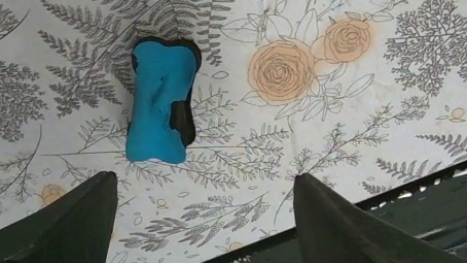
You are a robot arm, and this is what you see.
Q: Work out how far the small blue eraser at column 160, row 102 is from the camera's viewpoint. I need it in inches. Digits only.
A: 10
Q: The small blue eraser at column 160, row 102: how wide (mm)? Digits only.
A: 31
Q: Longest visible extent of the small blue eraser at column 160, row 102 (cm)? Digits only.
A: 7
